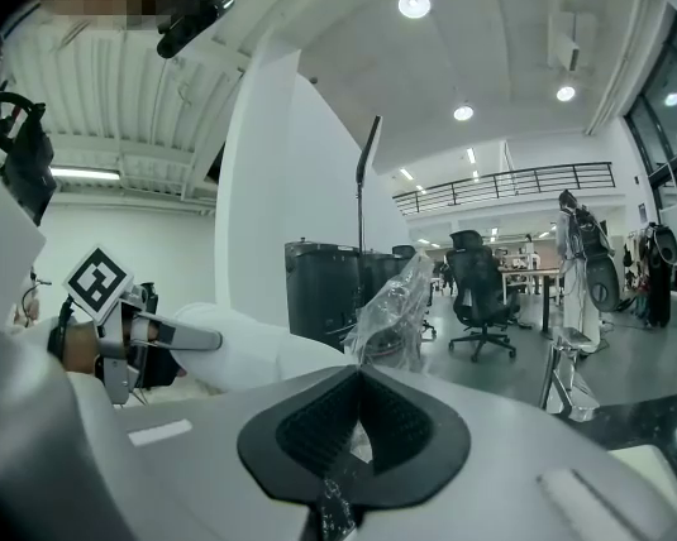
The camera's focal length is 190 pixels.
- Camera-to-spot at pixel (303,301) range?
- ~105.6 centimetres
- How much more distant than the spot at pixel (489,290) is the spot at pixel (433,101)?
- ~230.4 centimetres
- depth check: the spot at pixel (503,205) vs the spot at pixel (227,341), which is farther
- the spot at pixel (503,205)
